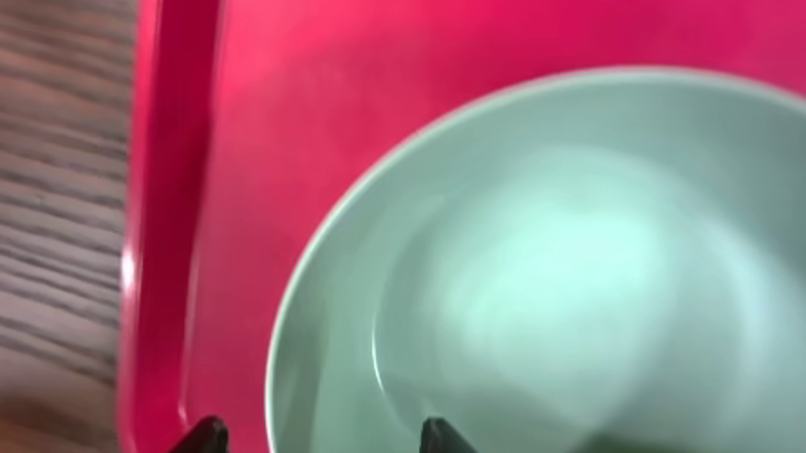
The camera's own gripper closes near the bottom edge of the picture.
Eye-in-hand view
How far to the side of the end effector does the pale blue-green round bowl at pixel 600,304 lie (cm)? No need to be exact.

7 cm to the right

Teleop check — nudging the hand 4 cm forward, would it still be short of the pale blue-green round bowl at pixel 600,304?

yes

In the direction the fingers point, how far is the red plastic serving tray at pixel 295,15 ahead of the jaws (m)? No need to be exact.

0.08 m

